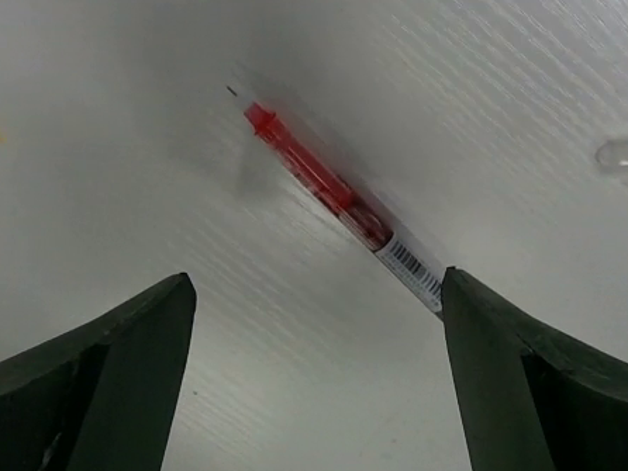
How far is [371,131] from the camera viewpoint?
0.520ft

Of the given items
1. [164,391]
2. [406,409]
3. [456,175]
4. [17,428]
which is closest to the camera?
[17,428]

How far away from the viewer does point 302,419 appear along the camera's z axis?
220mm

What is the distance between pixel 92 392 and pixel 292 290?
104mm

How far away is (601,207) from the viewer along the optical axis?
16.0 cm

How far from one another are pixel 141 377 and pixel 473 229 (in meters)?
0.105

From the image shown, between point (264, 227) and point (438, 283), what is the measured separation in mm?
59

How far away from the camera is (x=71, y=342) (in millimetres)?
99

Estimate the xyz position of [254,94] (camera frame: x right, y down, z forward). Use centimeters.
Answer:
(-1.7, -4.0, 15.8)

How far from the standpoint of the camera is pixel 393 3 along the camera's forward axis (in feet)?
0.461

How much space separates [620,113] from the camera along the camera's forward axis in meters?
0.146

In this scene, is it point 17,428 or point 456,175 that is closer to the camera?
point 17,428

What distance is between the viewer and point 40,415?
0.075m

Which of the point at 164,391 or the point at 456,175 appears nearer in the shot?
the point at 164,391

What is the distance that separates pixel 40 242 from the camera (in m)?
0.195

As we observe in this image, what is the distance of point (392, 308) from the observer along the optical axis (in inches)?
7.41

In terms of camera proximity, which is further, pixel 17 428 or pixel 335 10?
pixel 335 10

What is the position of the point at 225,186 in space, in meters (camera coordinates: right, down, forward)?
(-0.027, -0.015, 0.174)

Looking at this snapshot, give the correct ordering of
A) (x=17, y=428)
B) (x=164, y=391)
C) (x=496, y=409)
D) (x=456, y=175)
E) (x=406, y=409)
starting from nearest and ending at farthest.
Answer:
(x=17, y=428)
(x=496, y=409)
(x=164, y=391)
(x=456, y=175)
(x=406, y=409)

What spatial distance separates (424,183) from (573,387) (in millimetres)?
100

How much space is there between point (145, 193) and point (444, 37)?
0.103 m

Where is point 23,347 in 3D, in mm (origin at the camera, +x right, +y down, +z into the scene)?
(-113, 44, 222)

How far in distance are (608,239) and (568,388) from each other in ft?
0.367
